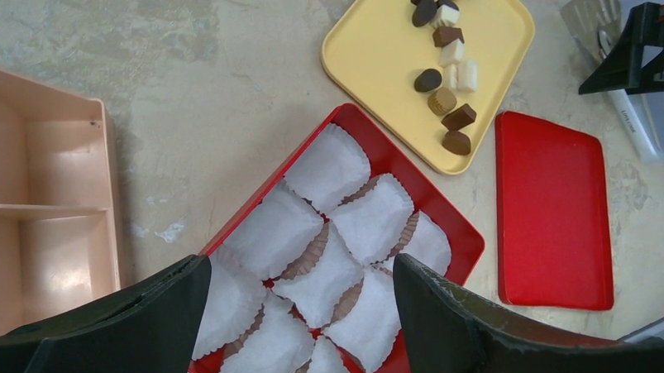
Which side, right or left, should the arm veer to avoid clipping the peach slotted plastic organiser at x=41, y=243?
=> right
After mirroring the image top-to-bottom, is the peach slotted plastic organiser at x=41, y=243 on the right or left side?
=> left
